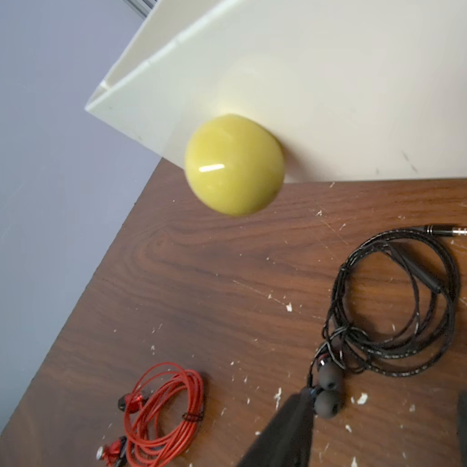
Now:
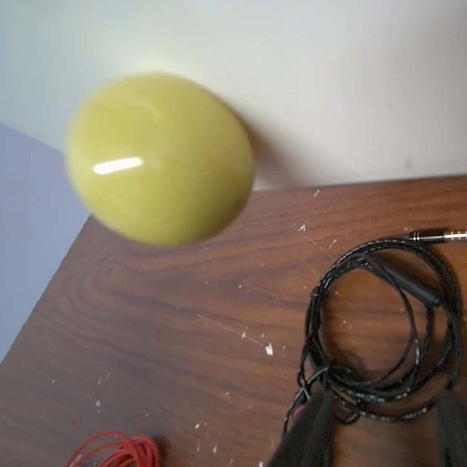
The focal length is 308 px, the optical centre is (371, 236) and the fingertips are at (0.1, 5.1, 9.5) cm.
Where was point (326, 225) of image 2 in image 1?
[338, 212]
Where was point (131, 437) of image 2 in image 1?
[184, 368]
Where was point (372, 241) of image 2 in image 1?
[391, 229]
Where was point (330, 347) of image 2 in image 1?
[350, 311]
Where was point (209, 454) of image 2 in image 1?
[241, 383]
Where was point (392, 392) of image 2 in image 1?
[396, 351]
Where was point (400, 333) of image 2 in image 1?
[396, 297]
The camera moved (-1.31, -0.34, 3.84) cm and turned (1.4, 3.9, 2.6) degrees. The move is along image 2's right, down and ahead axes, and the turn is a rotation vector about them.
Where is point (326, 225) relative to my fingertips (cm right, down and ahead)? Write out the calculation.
In image 1: (338, 212)
Lens distortion: small
Corrected for the turn = (338, 212) rotated by (-1.4, -3.9, -2.6) degrees = (316, 221)
Disparity in x = 316 − 326 = -10 px
Pixels from centre = 316 − 371 = -55 px
Depth = (focal length × move right − pixels from centre × move ahead) ÷ disparity = (308 × (-1.31) − (-55) × 3.84) ÷ (-10) = (-403.48 − (-211.2)) ÷ (-10) = -192.28 ÷ (-10) = 19.2 cm
Right of the camera = (x − centre x) × depth ÷ focal length = (326 − 371) × 19.2 ÷ 308 = -2.8 cm
Down from the camera = (y − centre y) × depth ÷ focal length = (225 − 236) × 19.2 ÷ 308 = -0.7 cm
Offset = (right, down, depth) − fingertips = (-2.8, -0.7, 19.2) − (0.1, 5.1, 9.5) = (-2.9, -5.8, 9.7) cm
Between the fingers? no
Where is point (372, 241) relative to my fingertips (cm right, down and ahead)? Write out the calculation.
In image 1: (391, 229)
Lens distortion: small
Corrected for the turn = (391, 229) rotated by (-1.4, -3.9, -2.6) degrees = (370, 236)
Disparity in y = 236 − 241 = -5 px, too small to triangulate
Depth by eye ≈ 15.3 cm
Right of the camera = (x − centre x) × depth ÷ focal length = (372 − 371) × 15.3 ÷ 308 = 0.0 cm
Down from the camera = (y − centre y) × depth ÷ focal length = (241 − 236) × 15.3 ÷ 308 = 0.2 cm
Offset = (right, down, depth) − fingertips = (0.0, 0.2, 15.3) − (0.1, 5.1, 9.5) = (-0.1, -4.9, 5.8) cm
Between the fingers? no
